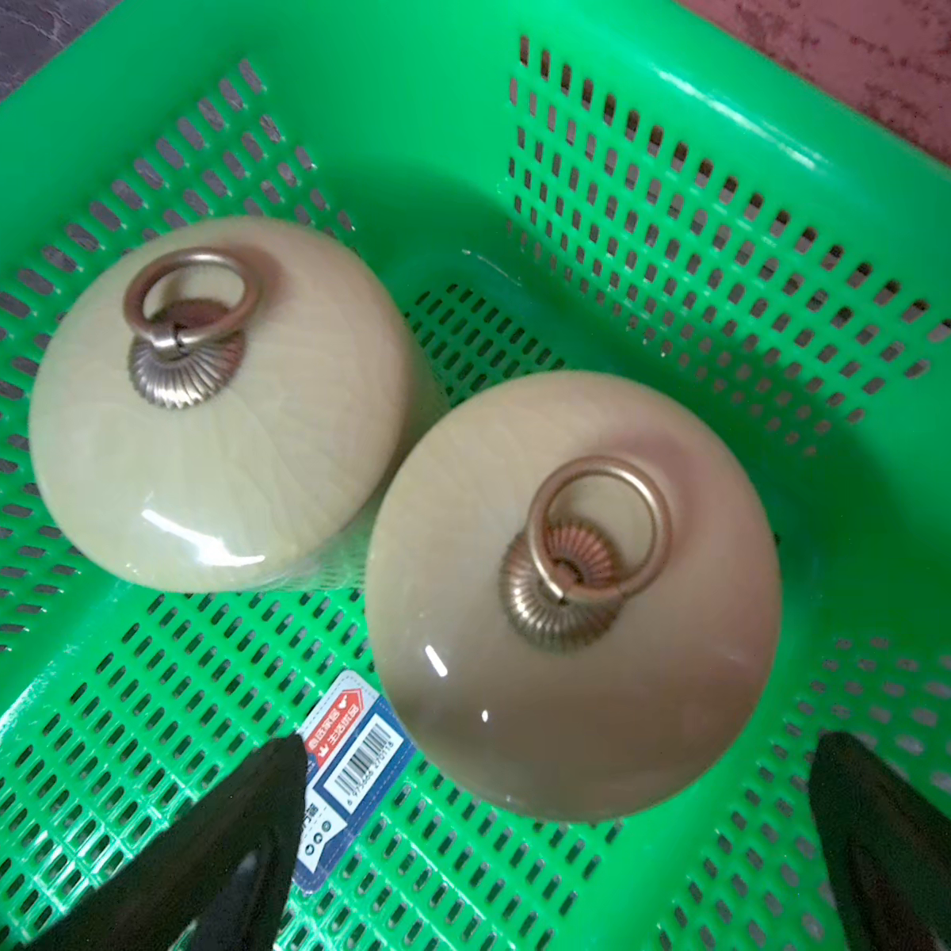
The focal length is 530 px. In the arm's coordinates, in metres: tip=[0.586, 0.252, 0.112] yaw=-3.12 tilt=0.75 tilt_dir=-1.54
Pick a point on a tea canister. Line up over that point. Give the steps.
Tea canister: pixel (571, 593)
Where the gripper would land: (551, 771)
Gap right in the image: about 0.003 m
Gap up in the image: about 0.028 m
Image right, in the arm's axes = (cos(yaw), sin(yaw)) = (cos(-3.12), sin(-3.12)) = (-1.000, -0.022)
Image up, in the arm's axes = (-sin(yaw), cos(yaw)) = (0.022, -1.000)
Move = gap right * image right + gap up * image up = 0.003 * (-1.000, -0.022) + 0.028 * (0.022, -1.000) = (-0.002, -0.028) m
Target = tip + move = (0.586, 0.252) + (-0.002, -0.028) = (0.584, 0.224) m
Distance to move = sqrt((-0.002)^2 + (-0.028)^2) = 0.028 m
Already lined up (within 0.02 m)? 0.028 >= 0.02, so no
